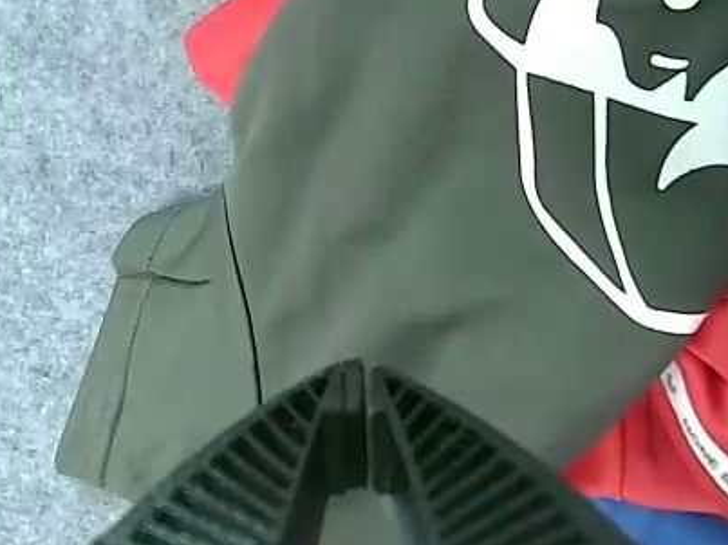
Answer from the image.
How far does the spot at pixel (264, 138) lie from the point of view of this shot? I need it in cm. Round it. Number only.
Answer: 24
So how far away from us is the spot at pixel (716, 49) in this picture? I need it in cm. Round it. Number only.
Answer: 19
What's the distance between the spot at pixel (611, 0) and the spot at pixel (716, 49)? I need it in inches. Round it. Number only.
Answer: 1
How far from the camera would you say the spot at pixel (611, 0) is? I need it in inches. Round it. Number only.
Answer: 8
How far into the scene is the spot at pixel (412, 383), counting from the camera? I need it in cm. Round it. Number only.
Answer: 13
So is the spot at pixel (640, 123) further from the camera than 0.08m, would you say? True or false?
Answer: true
